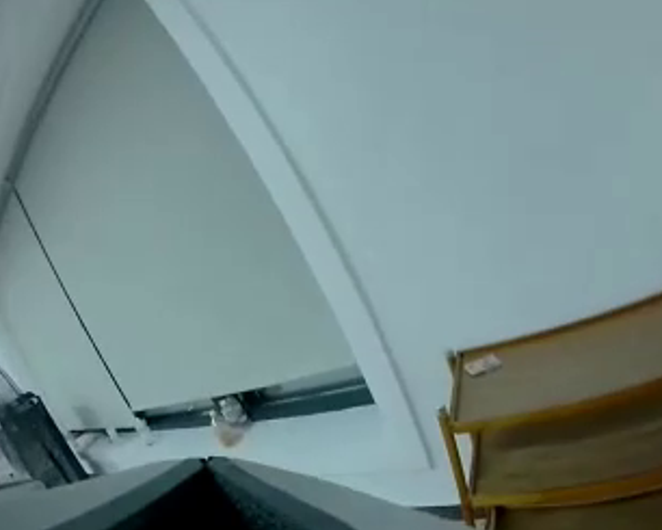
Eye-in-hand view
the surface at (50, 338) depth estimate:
197 centimetres
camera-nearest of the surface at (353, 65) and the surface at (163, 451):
the surface at (353, 65)
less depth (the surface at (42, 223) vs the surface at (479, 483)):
the surface at (479, 483)
